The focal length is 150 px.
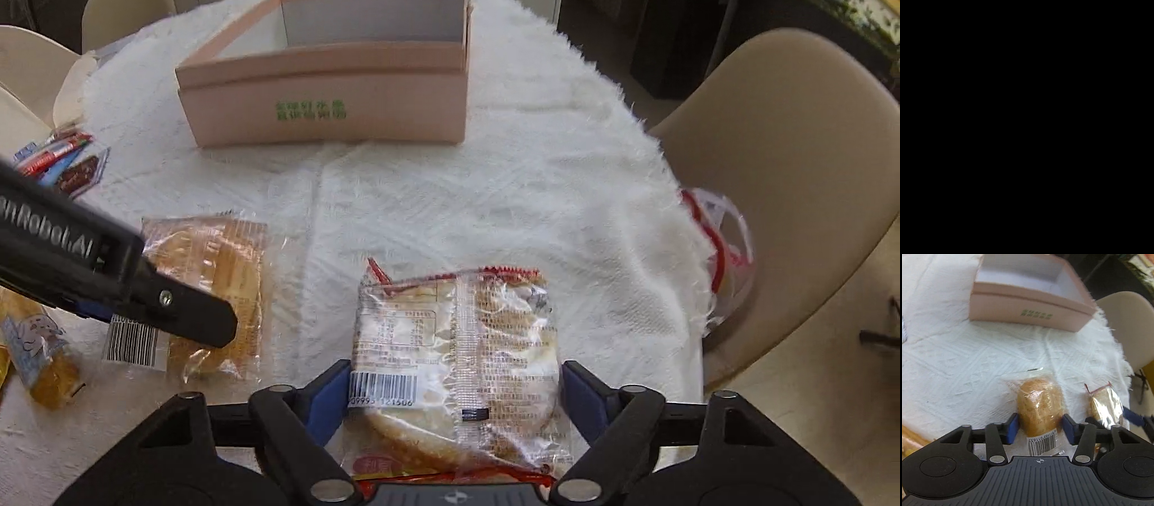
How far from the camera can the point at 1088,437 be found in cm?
7.8

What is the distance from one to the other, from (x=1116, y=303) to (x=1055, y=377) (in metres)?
0.663

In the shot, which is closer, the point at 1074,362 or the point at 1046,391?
the point at 1046,391

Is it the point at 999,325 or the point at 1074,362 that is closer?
the point at 999,325

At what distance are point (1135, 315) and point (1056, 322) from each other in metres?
0.564

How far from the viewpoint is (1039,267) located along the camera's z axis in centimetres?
28.4

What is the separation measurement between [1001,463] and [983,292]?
0.613 ft

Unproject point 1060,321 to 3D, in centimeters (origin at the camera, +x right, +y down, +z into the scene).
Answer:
(5.4, -10.3, 23.4)

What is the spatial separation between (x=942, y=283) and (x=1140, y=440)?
1.200 ft

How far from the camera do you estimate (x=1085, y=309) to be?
21.1 centimetres

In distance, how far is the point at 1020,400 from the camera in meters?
0.136

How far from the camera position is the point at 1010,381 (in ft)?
0.619

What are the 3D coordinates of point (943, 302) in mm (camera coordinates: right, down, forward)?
(-150, -134, 193)

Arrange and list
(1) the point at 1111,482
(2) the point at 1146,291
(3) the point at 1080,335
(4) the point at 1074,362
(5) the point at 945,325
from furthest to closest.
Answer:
(2) the point at 1146,291 > (3) the point at 1080,335 > (4) the point at 1074,362 > (5) the point at 945,325 > (1) the point at 1111,482

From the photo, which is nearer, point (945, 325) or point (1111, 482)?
point (1111, 482)

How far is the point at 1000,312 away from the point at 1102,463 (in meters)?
0.214

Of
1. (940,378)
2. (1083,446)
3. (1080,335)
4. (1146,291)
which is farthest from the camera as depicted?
(1146,291)

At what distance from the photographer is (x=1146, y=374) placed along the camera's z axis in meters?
1.363

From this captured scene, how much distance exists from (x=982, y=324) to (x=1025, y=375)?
0.340ft

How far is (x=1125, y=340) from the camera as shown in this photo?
54.0 centimetres

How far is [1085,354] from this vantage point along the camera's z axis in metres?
0.258

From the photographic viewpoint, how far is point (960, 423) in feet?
0.490

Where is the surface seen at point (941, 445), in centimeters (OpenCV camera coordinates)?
(-4.9, 3.6, 6.4)
